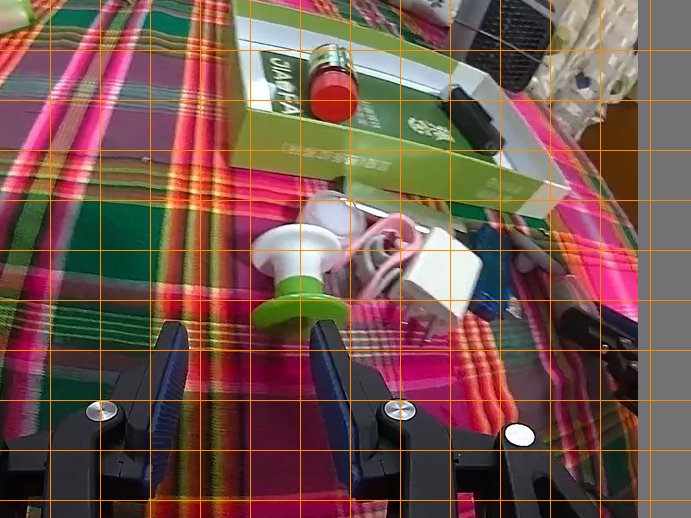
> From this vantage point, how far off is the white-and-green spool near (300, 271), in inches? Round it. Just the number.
5
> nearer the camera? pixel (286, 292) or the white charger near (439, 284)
pixel (286, 292)
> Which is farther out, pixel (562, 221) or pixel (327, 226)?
pixel (562, 221)
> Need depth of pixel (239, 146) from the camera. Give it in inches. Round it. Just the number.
7
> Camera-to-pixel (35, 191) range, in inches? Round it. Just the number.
6
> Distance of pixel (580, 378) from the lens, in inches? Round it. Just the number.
8
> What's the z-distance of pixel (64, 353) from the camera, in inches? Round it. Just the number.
4
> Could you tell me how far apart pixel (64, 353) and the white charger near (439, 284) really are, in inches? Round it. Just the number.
6
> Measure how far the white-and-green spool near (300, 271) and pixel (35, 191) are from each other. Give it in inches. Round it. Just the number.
5
